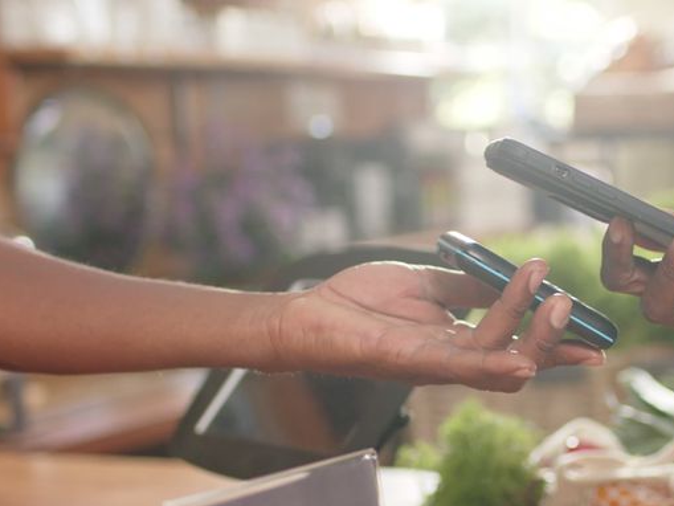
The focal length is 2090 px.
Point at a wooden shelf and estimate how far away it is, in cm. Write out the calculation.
Location: (250, 66)
Edge pixels: (5, 53), (461, 66)
Span in pixels = sqrt((461 - 5)^2 + (66 - 53)^2) = 456 px
Physical span: about 72.9 cm
Distance from the camera = focal length * physical span / span in pixels = 2090 * 72.9 / 456 = 334.1 cm
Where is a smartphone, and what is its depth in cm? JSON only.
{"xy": [597, 199], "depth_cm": 101.0}
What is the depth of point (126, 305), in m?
1.02
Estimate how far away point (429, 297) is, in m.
1.01
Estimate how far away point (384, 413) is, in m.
1.15
